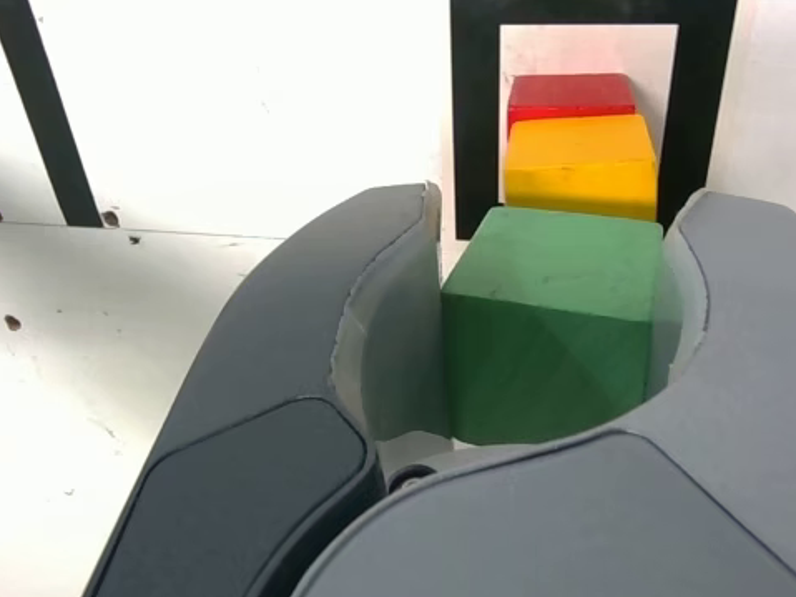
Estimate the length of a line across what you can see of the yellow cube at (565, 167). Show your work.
True span ≈ 3.9 cm
Edges: (504, 167), (655, 167)
Apparent span = 655 - 504 = 151 px
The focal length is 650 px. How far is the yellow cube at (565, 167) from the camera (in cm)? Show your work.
Distance = focal length × true span / apparent span = 650 × 3.9 / 151 = 16.8 cm
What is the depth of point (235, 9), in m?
0.246
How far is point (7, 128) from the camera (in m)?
0.290
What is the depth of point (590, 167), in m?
0.170
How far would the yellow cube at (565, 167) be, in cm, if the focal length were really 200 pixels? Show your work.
Distance = focal length × true span / apparent span = 200 × 3.9 / 151 = 5.2 cm
